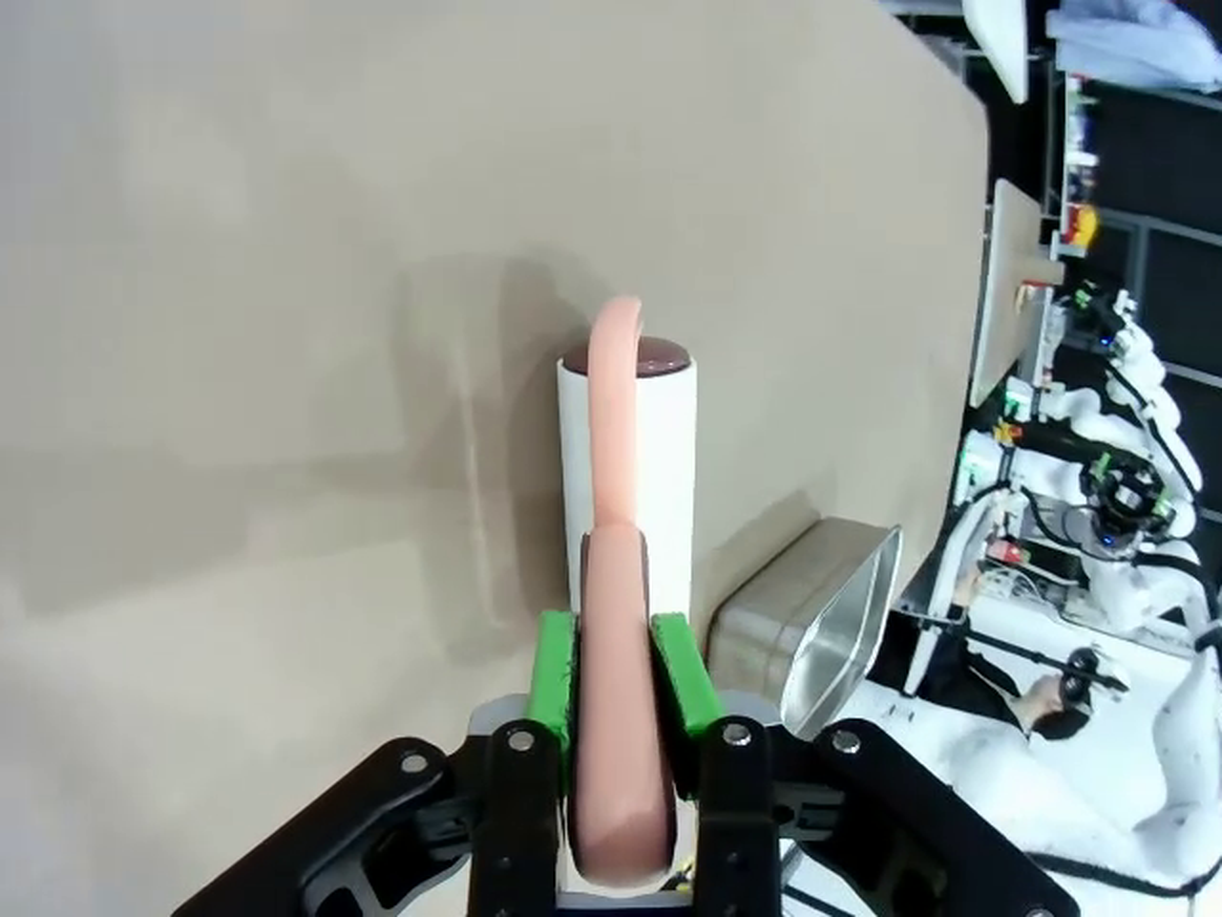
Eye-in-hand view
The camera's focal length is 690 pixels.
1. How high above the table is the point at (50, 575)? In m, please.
0.000 meters
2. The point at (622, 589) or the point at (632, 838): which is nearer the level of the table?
the point at (622, 589)
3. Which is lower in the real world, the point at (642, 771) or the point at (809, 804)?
the point at (642, 771)
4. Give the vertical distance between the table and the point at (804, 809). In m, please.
0.135 meters
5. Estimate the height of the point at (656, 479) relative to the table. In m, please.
0.042 meters
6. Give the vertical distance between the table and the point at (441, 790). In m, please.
0.091 meters
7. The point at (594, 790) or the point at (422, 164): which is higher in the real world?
the point at (594, 790)
